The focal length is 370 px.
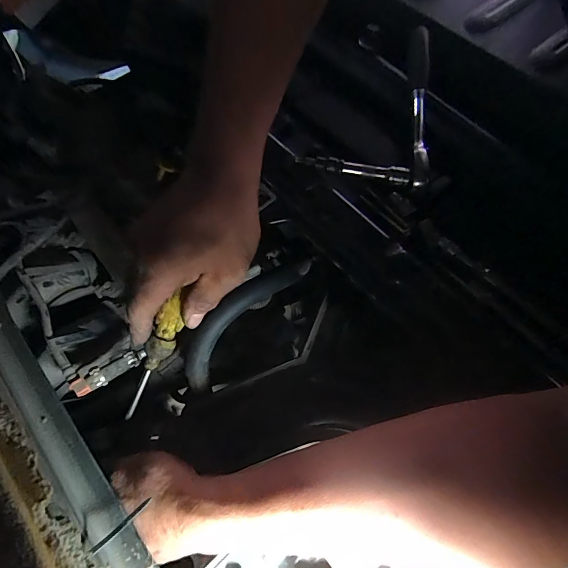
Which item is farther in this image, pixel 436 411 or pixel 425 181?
pixel 425 181

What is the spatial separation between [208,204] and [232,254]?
38mm

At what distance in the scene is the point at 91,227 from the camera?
417mm

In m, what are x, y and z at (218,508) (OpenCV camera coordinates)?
(-0.043, 0.146, 0.241)

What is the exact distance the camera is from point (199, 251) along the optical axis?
24.9 centimetres

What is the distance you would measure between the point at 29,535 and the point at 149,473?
0.360ft

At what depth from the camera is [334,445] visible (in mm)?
264

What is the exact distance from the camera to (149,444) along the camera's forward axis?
341 mm

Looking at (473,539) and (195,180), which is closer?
(473,539)

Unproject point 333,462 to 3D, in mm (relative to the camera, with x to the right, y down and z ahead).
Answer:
(33, 120, 248)

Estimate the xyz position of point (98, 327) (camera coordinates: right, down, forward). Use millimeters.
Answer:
(-184, 43, 367)

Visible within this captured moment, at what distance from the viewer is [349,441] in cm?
26.3

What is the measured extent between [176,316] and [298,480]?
0.15m

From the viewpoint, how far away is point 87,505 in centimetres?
25.2

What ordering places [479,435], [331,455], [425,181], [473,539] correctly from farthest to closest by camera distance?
[425,181] > [331,455] > [479,435] > [473,539]

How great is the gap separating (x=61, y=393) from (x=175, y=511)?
176mm

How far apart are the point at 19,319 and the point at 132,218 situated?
0.486 ft

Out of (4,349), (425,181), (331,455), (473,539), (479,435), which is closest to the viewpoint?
(473,539)

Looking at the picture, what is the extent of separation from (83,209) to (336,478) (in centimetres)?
38.1

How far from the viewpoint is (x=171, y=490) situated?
260 mm

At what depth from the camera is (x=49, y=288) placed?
37.8 cm

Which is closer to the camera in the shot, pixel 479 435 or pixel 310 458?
pixel 479 435

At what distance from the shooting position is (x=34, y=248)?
1.211 feet
